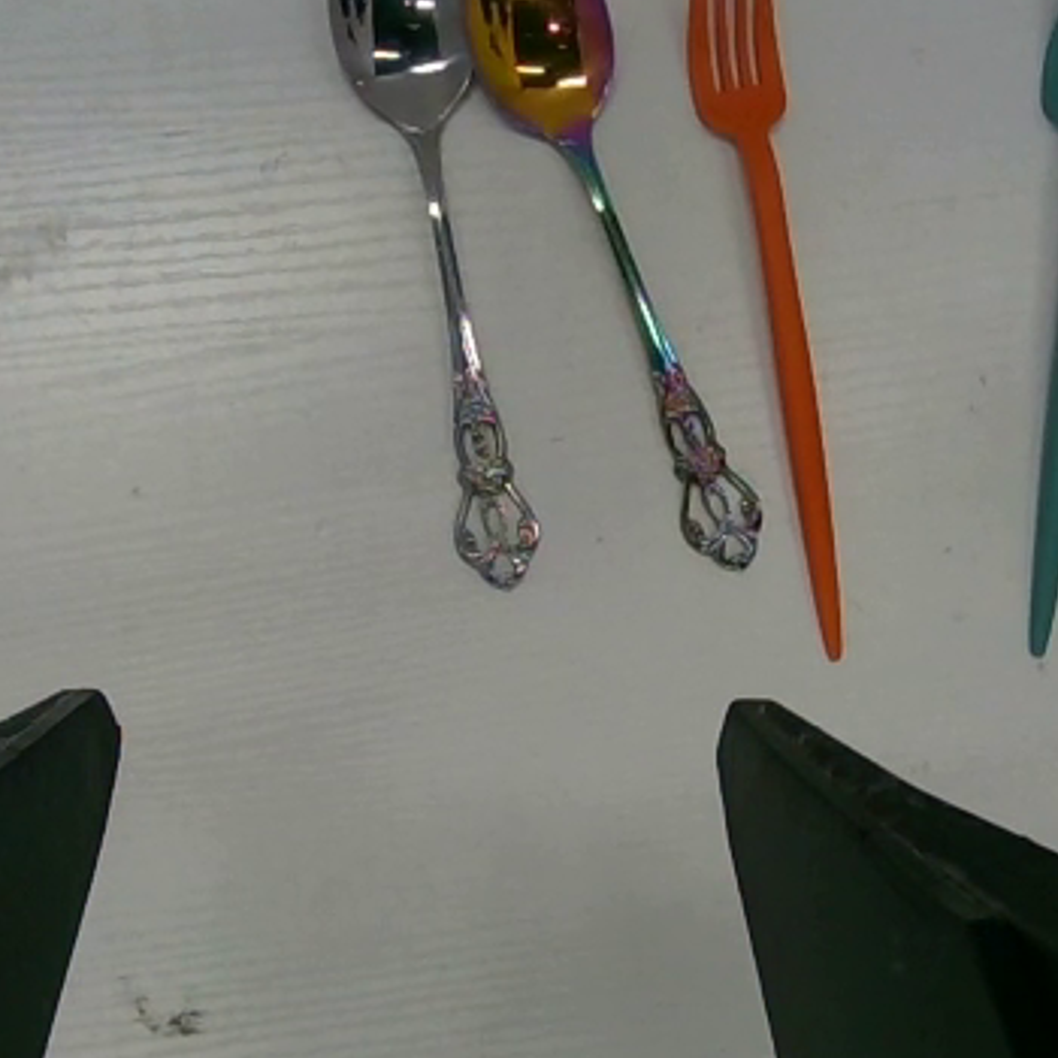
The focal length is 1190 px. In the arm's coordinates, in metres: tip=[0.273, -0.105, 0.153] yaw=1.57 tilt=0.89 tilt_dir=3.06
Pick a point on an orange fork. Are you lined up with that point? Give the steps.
Orange fork: at (760, 210)
Going straight down, the gripper lands at: (384, 660)
Gap right in the image ~ 0.090 m
Gap up in the image ~ 0.110 m
Image right, in the arm's axes = (cos(yaw), sin(yaw)) = (cos(1.57), sin(1.57)) = (0.001, 1.000)
Image up, in the arm's axes = (-sin(yaw), cos(yaw)) = (-1.000, 0.001)
Move = gap right * image right + gap up * image up = 0.090 * (0.001, 1.000) + 0.110 * (-1.000, 0.001) = (-0.110, 0.090) m
Goal = tip + move = (0.273, -0.105) + (-0.110, 0.090) = (0.163, -0.015) m
Distance to move = sqrt((-0.110)**2 + 0.090**2) = 0.142 m
Lined up (within 0.02 m)? 0.142 >= 0.02, so no
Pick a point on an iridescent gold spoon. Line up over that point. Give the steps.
Iridescent gold spoon: at (551, 25)
Going straight down, the gripper lands at: (384, 660)
Gap right in the image ~ 0.037 m
Gap up in the image ~ 0.145 m
Image right, in the arm's axes = (cos(yaw), sin(yaw)) = (cos(1.57), sin(1.57)) = (0.001, 1.000)
Image up, in the arm's axes = (-sin(yaw), cos(yaw)) = (-1.000, 0.001)
Move = gap right * image right + gap up * image up = 0.037 * (0.001, 1.000) + 0.145 * (-1.000, 0.001) = (-0.145, 0.037) m
Goal = tip + move = (0.273, -0.105) + (-0.145, 0.037) = (0.128, -0.068) m
Distance to move = sqrt((-0.145)**2 + 0.037**2) = 0.150 m
Lined up already (within 0.02 m)? 0.150 >= 0.02, so no
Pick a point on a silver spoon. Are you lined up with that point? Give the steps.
Silver spoon: at (415, 55)
Going straight down, the gripper lands at: (384, 660)
Gap right in the image ~ 0.006 m
Gap up in the image ~ 0.138 m
Image right, in the arm's axes = (cos(yaw), sin(yaw)) = (cos(1.57), sin(1.57)) = (0.001, 1.000)
Image up, in the arm's axes = (-sin(yaw), cos(yaw)) = (-1.000, 0.001)
Move = gap right * image right + gap up * image up = 0.006 * (0.001, 1.000) + 0.138 * (-1.000, 0.001) = (-0.138, 0.006) m
Goal = tip + move = (0.273, -0.105) + (-0.138, 0.006) = (0.135, -0.099) m
Distance to move = sqrt((-0.138)**2 + 0.006**2) = 0.138 m
Lined up (within 0.02 m)? 0.138 >= 0.02, so no
